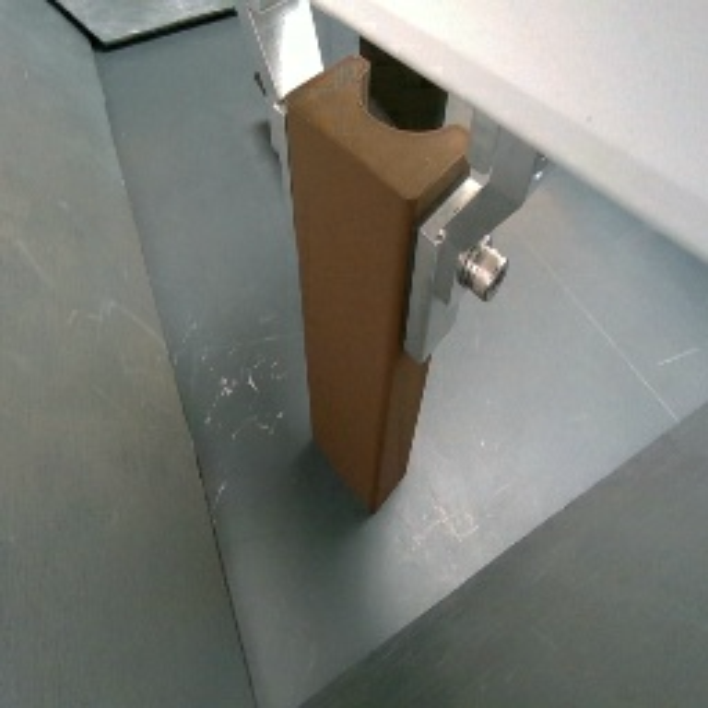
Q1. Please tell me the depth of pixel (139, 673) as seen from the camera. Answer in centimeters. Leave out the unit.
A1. 15.3

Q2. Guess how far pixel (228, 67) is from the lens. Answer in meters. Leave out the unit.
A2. 0.431

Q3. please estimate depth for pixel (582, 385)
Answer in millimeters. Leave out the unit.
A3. 256

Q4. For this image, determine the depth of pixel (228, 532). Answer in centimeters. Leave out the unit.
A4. 21.8

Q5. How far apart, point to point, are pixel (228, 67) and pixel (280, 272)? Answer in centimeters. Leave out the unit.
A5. 22.9

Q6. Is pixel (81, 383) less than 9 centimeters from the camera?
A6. No.

